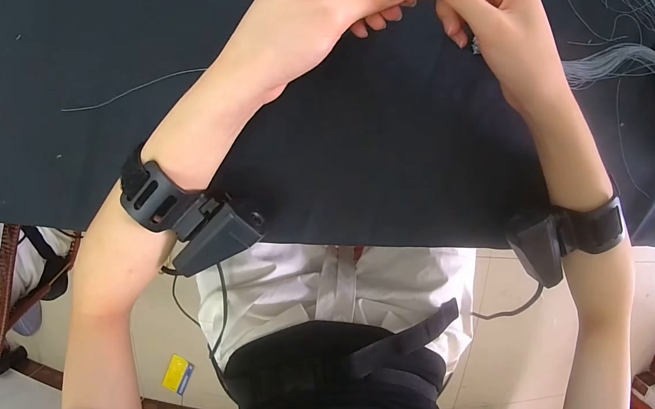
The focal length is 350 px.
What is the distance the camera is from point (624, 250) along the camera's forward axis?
0.198 meters

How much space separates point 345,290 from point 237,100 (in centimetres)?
31.7

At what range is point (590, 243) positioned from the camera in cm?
19.7

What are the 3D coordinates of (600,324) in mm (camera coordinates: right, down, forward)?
(216, 94, 206)

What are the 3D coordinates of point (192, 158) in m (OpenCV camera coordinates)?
(-0.074, -0.025, 0.182)

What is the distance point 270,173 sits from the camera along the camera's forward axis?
0.241 m

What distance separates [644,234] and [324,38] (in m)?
0.344

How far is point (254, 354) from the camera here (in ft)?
1.313

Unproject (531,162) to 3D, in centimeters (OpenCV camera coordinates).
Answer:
(15.7, -3.4, 23.9)

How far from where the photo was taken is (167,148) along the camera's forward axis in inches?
6.88

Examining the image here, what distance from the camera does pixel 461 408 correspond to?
0.980 meters

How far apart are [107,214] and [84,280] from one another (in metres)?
0.055

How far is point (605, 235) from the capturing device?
0.616 feet

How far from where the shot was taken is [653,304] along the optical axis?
826 millimetres

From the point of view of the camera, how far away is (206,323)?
0.466 m
